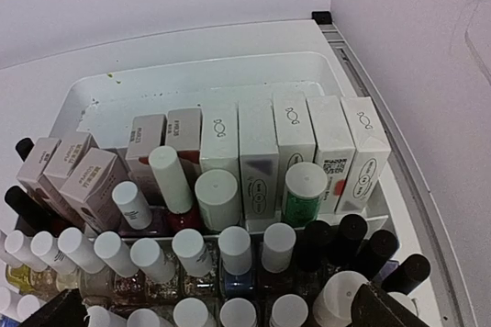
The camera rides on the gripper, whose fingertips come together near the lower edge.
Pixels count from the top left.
Test item: indicate whether the white tray @ x=103, y=103 is located left or right of the gripper. Reply in plain English.
Answer: Should be left.
Along the line the hand is pointing, how far ahead of the fingertips does the small blue polish bottle @ x=238, y=259 lie? Reply in plain English.
Answer: The small blue polish bottle @ x=238, y=259 is 1.8 inches ahead.
Give me the depth of the white tray @ x=103, y=103. Reply in plain English.
Answer: About 13.0 inches from the camera.
Work out how far left or right the small blue polish bottle @ x=238, y=259 is from the claw. Reply in plain English.
Answer: Around 0.4 inches right.
